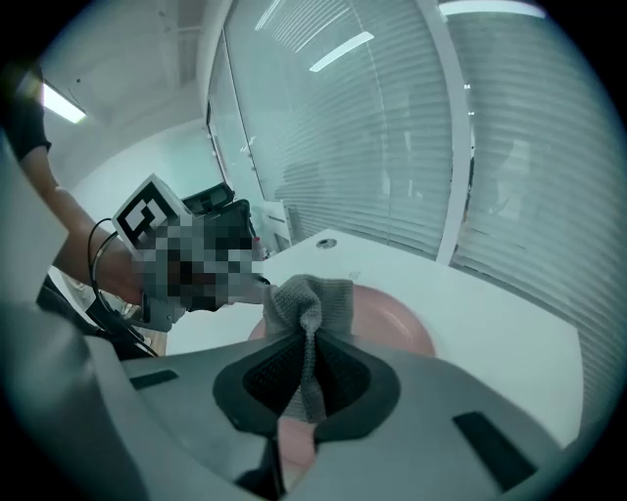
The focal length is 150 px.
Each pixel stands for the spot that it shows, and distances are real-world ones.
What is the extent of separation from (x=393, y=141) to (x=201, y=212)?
2.822 feet

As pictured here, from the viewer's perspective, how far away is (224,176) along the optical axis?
1.928 meters

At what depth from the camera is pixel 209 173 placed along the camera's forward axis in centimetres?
184.5

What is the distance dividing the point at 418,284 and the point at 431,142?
0.284m

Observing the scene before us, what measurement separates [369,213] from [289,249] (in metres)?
0.277

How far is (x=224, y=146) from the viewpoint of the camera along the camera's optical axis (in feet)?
3.864

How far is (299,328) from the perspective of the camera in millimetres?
105

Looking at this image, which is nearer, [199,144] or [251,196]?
[251,196]

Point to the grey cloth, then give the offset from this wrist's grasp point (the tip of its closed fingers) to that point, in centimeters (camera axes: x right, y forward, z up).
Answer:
(309, 295), offset (0.3, 0.6, 2.0)

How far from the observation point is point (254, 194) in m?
1.042

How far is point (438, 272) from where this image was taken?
25.8 cm

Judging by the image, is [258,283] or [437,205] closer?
[258,283]

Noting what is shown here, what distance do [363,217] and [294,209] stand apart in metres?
0.394

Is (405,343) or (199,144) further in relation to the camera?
(199,144)

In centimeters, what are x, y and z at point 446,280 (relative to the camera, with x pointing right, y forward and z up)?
(26.5, 23.6, -5.5)

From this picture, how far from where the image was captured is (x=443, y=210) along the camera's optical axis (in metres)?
0.255

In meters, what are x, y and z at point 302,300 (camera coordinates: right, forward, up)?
(-0.009, 0.110, -0.037)

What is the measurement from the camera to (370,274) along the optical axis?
1.010 ft
